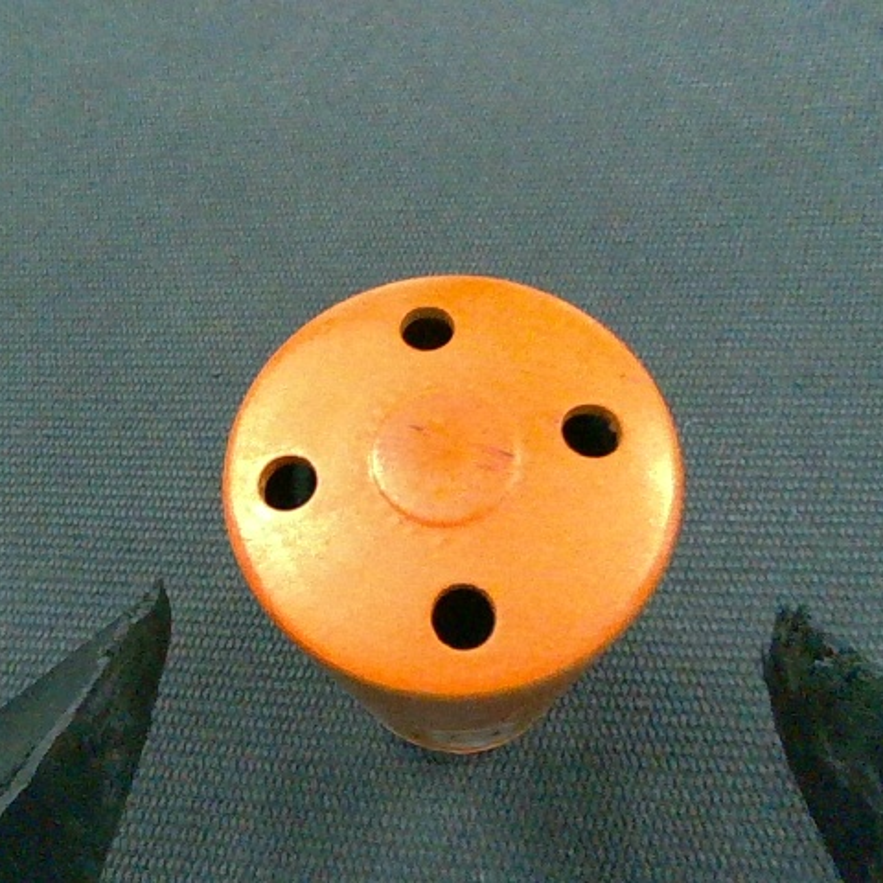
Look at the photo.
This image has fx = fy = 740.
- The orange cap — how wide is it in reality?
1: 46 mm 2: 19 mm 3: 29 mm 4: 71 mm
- 1
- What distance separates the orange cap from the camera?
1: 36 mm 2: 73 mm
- 2
